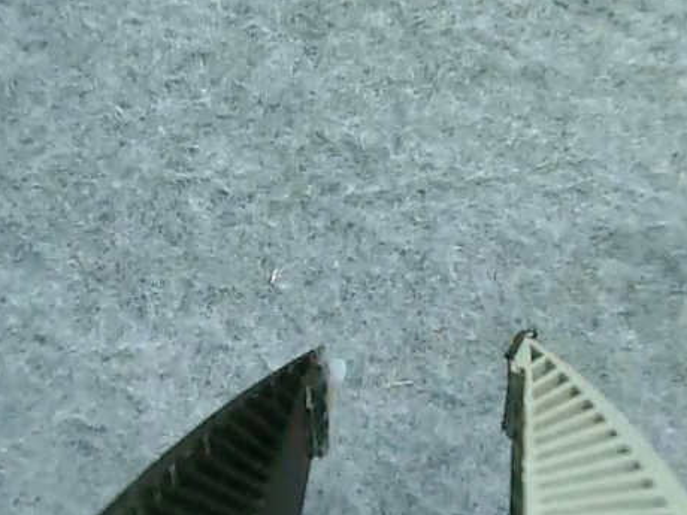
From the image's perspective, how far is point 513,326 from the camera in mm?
149

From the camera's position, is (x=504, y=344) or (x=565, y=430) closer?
(x=565, y=430)

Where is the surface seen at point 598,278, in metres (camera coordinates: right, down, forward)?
(0.056, 0.005, 0.148)

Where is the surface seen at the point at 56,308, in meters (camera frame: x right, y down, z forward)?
(-0.066, 0.012, 0.157)

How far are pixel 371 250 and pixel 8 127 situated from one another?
87 millimetres

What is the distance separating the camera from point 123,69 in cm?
15.4

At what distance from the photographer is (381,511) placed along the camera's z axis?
0.153 meters

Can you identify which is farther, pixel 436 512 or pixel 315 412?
pixel 436 512

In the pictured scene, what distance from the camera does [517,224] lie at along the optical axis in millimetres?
149

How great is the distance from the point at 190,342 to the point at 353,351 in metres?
0.037

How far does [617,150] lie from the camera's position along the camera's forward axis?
0.146 metres

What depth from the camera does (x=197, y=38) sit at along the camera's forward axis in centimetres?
15.3

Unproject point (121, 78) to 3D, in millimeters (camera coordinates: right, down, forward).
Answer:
(-50, -40, 155)

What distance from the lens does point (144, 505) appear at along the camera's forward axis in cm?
8.7

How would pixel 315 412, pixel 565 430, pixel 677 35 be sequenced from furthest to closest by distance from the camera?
pixel 677 35 > pixel 315 412 > pixel 565 430

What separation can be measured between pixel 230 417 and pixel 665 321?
98 millimetres

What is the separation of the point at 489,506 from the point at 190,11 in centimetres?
13.0

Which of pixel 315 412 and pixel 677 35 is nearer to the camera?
pixel 315 412

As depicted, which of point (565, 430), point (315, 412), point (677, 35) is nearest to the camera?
point (565, 430)

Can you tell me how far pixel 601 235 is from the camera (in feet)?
0.483

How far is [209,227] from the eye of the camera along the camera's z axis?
0.506 feet

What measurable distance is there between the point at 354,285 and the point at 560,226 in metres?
0.048
